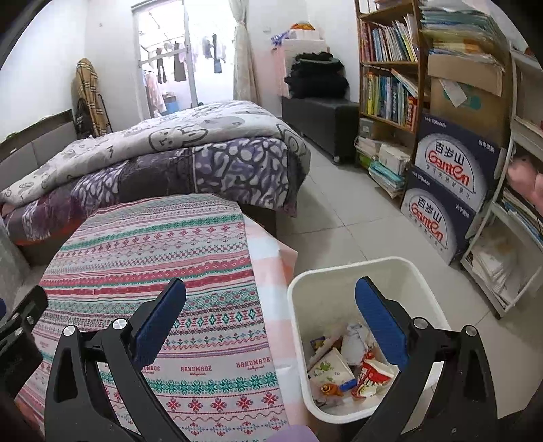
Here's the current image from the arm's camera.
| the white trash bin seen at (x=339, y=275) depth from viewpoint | 12 inches. |
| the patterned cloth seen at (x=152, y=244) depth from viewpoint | 14 inches. |
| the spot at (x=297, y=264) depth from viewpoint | 26 inches. |
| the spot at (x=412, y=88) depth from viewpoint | 23 inches. |
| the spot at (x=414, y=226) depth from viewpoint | 30 inches. |
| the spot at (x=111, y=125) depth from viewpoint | 77 inches. |
